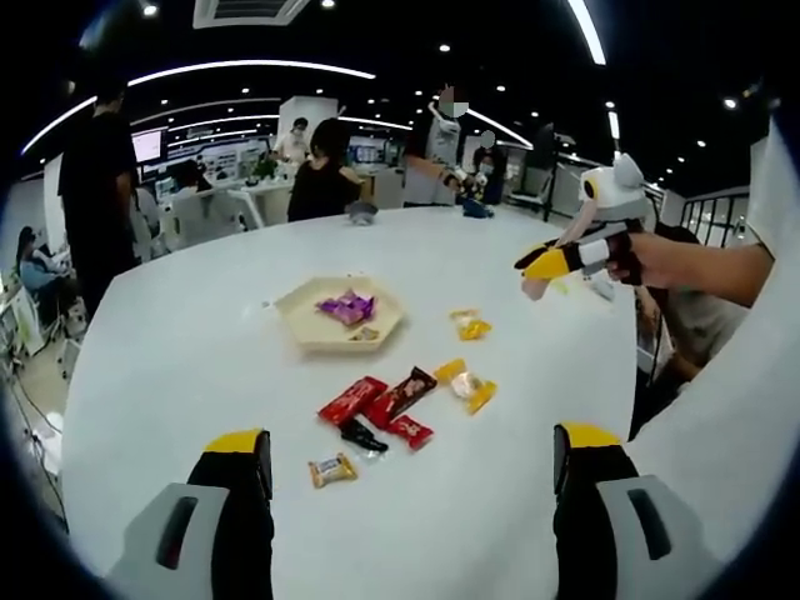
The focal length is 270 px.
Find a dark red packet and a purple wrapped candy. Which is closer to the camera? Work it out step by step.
Dark red packet: at (400, 395), depth ≈ 29.0 cm
Purple wrapped candy: at (346, 306), depth ≈ 43.3 cm
Comparison: 29.0 < 43.3
Answer: dark red packet
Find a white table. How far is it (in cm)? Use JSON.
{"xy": [188, 336], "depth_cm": 33.4}
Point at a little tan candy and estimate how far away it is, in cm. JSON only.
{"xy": [331, 470], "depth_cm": 20.4}
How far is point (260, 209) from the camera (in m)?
2.58
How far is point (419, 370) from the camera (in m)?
0.33
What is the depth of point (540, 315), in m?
0.50
